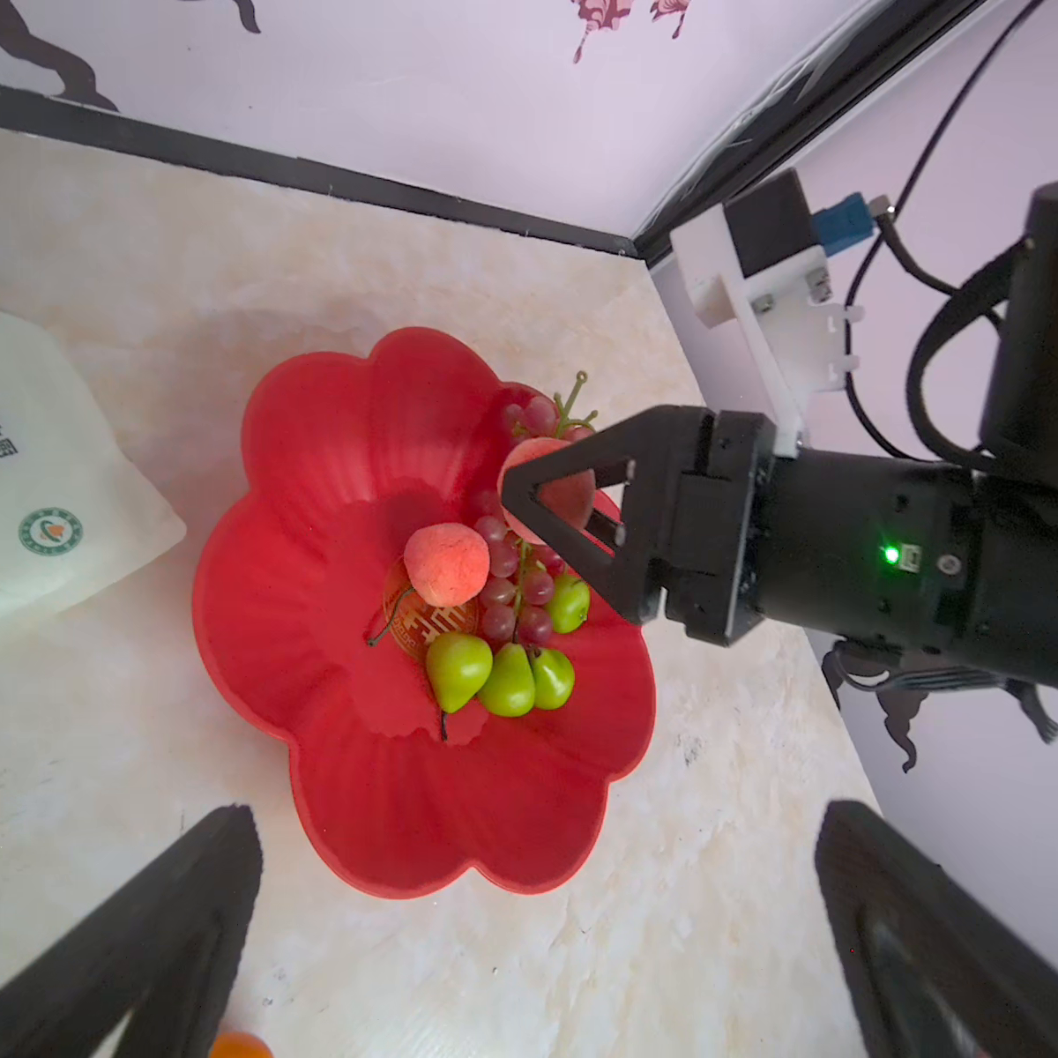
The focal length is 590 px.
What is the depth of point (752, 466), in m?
0.168
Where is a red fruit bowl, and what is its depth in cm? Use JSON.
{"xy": [375, 443], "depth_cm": 31.0}
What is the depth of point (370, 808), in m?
0.235
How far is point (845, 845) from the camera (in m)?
0.088
